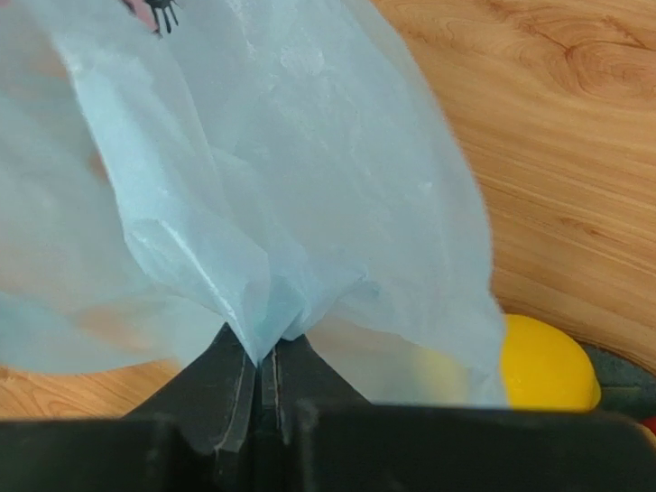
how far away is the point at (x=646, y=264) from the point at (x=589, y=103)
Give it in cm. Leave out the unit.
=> 10.7
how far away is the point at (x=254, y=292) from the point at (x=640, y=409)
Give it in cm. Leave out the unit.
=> 28.0
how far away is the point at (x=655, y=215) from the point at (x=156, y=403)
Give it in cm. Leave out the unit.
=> 35.9
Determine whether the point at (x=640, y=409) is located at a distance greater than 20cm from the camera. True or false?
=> true
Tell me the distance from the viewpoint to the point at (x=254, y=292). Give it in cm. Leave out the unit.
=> 11.8
